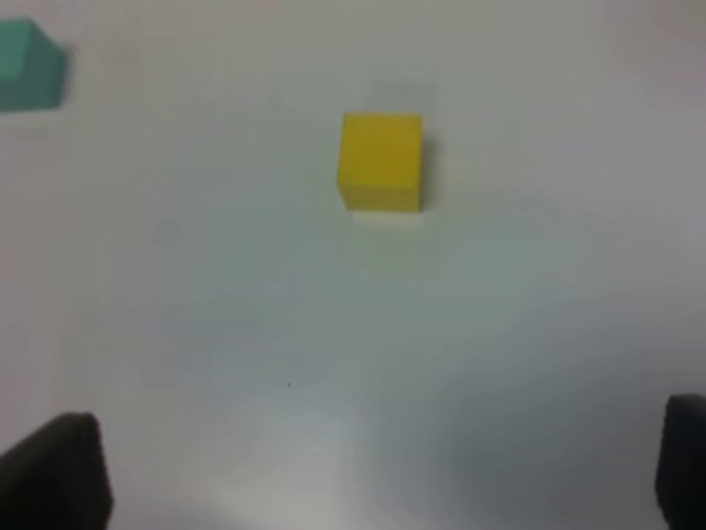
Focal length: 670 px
<question>Are you pointing at the yellow cube at x=381, y=160 closely enough that the miss is under 0.7 centimeters? (yes/no)</question>
<answer>no</answer>
<question>What depth does the camera see the yellow cube at x=381, y=160 at? (Unit: centimetres) Answer in a sentence.</question>
<answer>Judging by eye, the yellow cube at x=381, y=160 is 32.9 centimeters from the camera.</answer>
